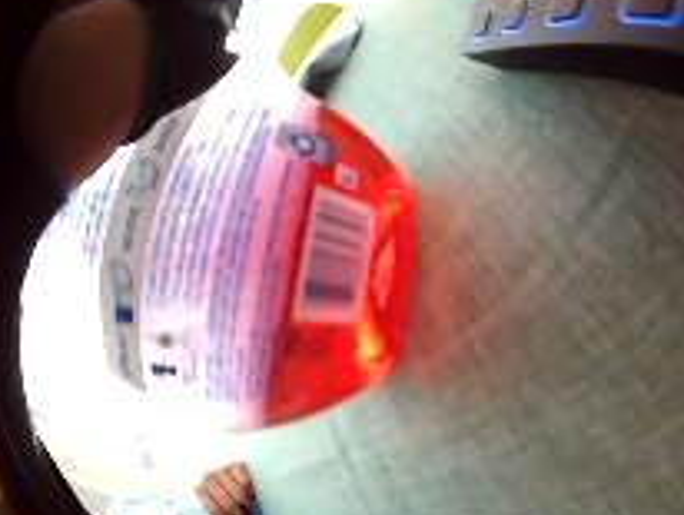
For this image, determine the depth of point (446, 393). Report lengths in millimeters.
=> 76
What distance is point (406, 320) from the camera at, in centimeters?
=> 9.9
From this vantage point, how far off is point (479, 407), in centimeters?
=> 6.4
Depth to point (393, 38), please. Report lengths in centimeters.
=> 15.8
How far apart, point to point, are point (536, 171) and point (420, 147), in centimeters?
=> 5.9
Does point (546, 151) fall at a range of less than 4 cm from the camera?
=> no
